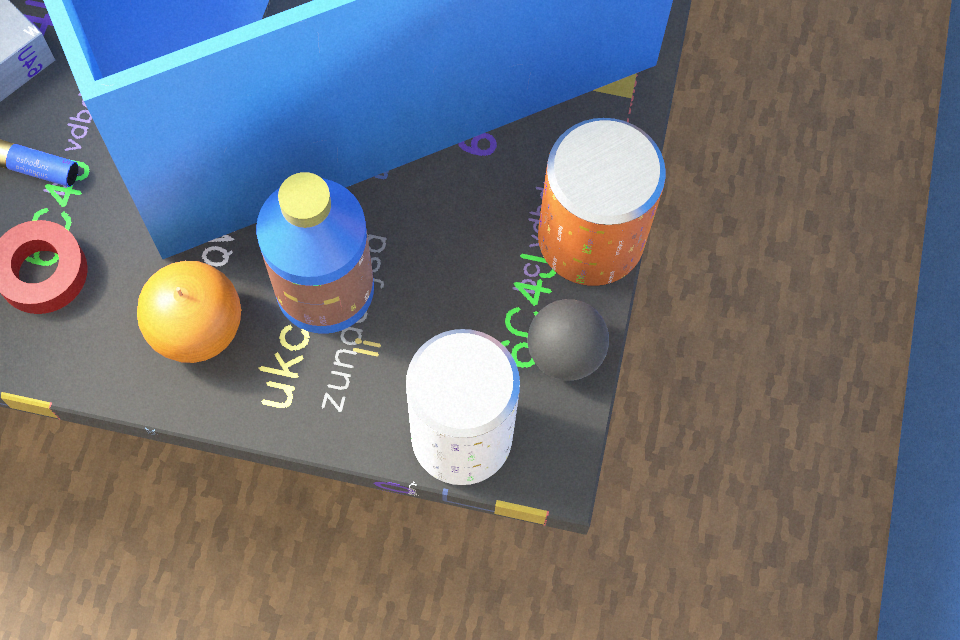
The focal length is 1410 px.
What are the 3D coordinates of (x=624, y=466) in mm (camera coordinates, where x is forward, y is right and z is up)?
(1588, 163, -165)

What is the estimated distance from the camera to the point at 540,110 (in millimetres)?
1013

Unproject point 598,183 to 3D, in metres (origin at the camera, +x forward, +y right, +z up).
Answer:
(0.872, 0.073, 0.084)

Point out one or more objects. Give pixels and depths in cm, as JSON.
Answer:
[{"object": "can", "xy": [462, 405], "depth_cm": 80.8}]

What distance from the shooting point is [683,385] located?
63.88 inches

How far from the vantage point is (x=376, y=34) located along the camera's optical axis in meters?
0.828

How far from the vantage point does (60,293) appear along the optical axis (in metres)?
0.938

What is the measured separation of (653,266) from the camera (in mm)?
1674

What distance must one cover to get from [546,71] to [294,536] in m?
0.760

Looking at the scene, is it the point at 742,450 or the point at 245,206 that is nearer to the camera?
the point at 245,206

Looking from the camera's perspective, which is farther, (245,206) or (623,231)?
(245,206)

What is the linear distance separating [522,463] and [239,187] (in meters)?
0.259

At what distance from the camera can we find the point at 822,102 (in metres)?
1.755

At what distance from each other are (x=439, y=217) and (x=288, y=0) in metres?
0.202

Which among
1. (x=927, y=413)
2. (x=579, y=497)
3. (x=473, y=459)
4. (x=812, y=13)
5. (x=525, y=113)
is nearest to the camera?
(x=473, y=459)

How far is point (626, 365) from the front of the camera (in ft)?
5.347

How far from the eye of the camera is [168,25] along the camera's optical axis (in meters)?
1.030

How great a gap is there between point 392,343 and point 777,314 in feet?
2.674
